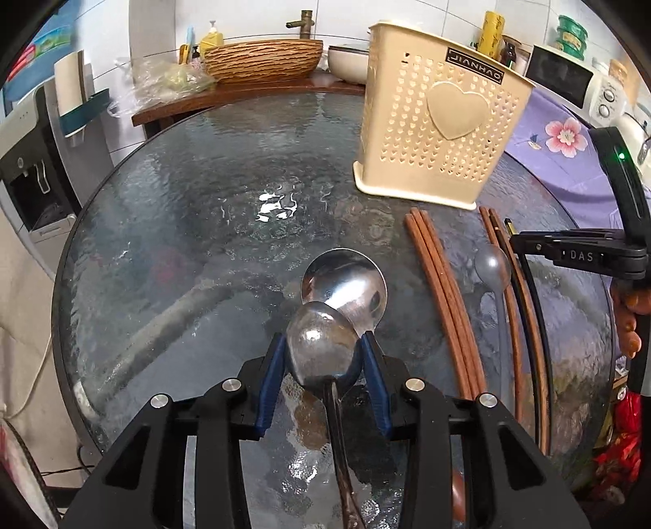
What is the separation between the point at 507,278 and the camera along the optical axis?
0.537ft

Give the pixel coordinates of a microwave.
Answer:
[569,77]

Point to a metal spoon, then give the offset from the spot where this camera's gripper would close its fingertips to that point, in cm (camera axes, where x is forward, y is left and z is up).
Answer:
(319, 351), offset (-3.3, 0.2, 0.3)

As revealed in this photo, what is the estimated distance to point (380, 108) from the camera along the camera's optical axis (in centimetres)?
15.6

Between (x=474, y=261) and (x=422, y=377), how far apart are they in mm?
114

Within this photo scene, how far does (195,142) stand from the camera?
0.29 meters

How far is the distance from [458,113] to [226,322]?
22.7 centimetres

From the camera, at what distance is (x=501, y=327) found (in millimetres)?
148

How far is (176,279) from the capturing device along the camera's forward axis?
0.501ft

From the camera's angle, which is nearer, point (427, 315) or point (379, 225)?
point (427, 315)

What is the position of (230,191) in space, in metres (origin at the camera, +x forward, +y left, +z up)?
(0.216, 0.090, 0.078)

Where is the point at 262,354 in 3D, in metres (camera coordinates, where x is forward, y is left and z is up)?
(0.130, 0.034, -0.044)

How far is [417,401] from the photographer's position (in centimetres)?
6.7

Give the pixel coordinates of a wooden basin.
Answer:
[261,59]

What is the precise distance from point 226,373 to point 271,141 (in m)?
0.28

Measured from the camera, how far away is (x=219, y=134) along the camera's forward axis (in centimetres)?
30.6

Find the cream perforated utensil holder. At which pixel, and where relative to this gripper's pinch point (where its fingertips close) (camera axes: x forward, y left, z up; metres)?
(440, 121), offset (0.025, -0.091, 0.156)

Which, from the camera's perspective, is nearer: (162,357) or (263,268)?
(162,357)

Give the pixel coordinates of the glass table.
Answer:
(182,204)

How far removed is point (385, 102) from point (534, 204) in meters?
0.31

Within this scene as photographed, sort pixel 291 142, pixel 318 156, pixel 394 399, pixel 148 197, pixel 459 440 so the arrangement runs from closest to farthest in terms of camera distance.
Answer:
pixel 394 399 < pixel 459 440 < pixel 148 197 < pixel 318 156 < pixel 291 142

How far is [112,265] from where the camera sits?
6.02 inches
